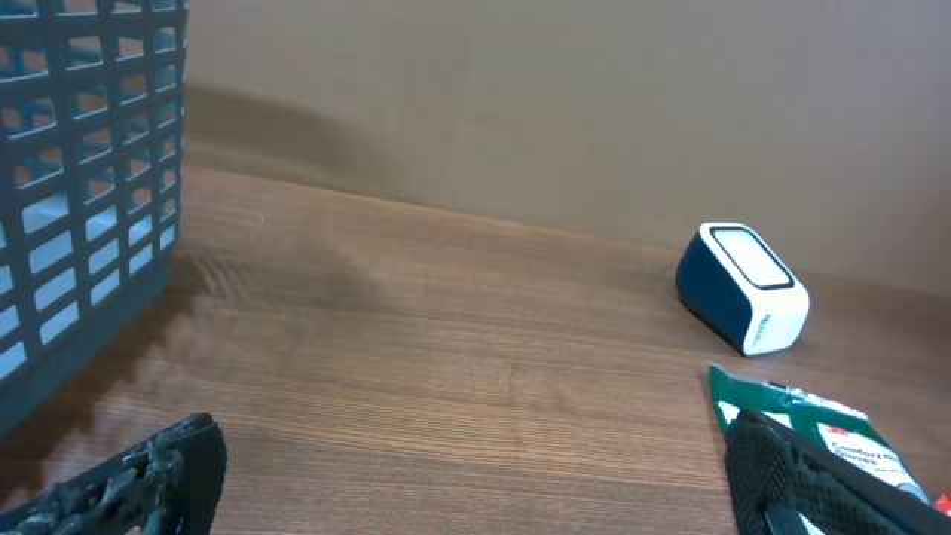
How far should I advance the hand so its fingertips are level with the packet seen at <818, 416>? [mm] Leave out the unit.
227

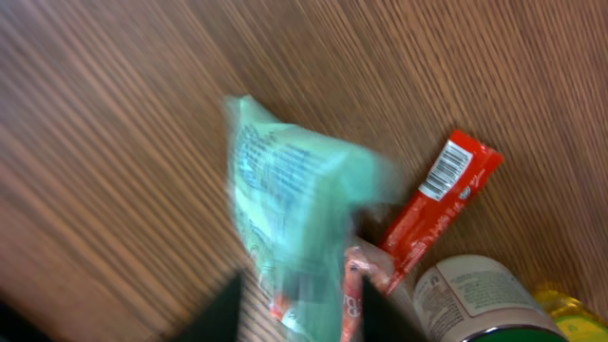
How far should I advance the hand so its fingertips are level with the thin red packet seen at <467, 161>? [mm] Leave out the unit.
86

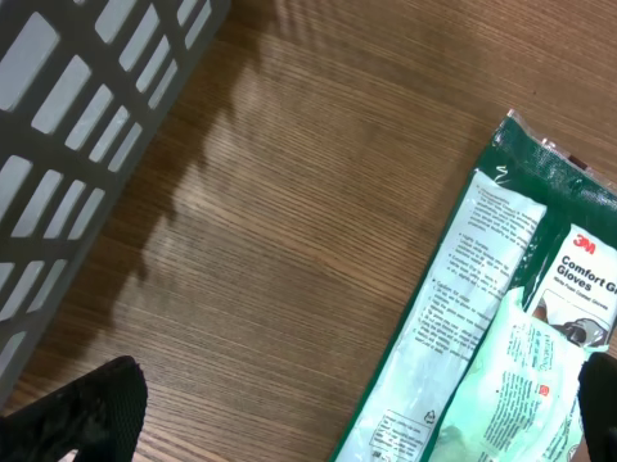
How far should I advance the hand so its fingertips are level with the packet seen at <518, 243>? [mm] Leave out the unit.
164

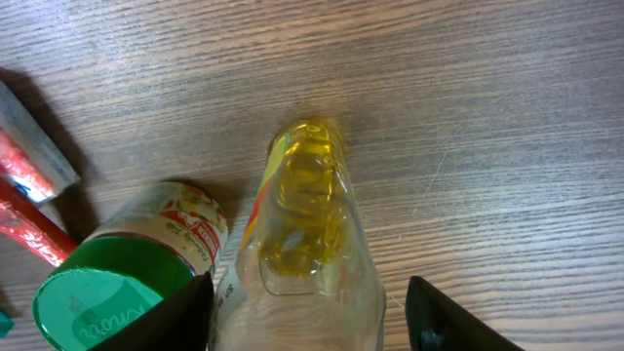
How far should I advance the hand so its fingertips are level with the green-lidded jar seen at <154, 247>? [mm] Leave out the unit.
44

